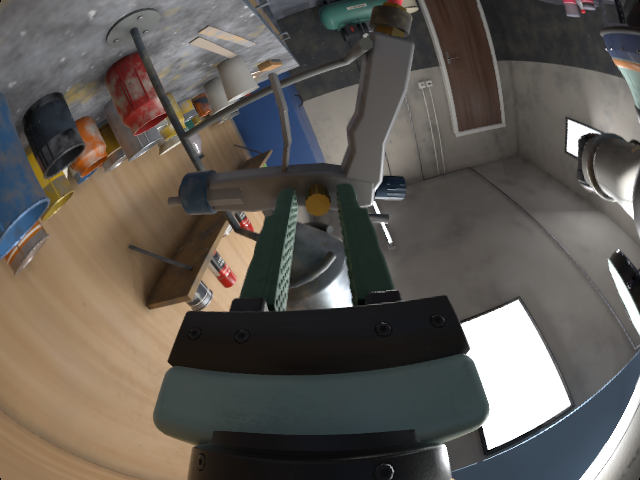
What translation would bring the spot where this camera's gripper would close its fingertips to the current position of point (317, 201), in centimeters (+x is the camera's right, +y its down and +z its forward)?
(0.1, 0.5, -1.1)

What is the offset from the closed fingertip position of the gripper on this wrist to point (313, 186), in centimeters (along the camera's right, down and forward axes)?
(-0.2, -0.7, -0.2)

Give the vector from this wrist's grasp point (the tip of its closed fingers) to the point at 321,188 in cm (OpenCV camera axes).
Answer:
(0.3, -0.5, -0.6)

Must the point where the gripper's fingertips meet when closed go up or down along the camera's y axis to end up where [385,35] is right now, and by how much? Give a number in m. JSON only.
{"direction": "up", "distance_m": 0.095}

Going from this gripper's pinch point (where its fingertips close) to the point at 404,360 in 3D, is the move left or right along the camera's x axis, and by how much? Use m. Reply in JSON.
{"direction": "right", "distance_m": 0.022}

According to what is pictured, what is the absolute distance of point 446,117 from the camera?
2.555 meters

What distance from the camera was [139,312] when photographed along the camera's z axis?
0.528 m

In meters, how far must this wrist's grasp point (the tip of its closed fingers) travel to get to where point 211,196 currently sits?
0.080

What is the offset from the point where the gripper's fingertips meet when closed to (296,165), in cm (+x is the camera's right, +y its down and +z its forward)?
(-1.5, -2.6, 0.9)

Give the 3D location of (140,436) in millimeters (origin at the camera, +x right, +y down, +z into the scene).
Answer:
(-462, 505, 342)

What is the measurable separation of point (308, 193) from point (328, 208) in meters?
0.017

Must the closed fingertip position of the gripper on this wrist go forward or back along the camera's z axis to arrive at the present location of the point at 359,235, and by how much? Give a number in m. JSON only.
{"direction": "back", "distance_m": 0.058}

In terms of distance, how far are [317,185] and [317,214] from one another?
2.1 centimetres

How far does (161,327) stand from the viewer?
23.17 inches

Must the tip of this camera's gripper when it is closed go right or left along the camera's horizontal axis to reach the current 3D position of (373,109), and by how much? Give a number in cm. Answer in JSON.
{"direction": "right", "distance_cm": 3.6}

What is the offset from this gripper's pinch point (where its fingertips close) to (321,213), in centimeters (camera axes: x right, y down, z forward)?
(0.3, 1.2, -0.6)

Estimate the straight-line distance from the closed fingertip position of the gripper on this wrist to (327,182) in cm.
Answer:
1.3

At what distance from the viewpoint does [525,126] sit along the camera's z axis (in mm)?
2283

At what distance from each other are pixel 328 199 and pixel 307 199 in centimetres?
1.4

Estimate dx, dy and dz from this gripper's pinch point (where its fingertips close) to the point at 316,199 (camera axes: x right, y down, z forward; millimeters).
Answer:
(0, 4, -12)
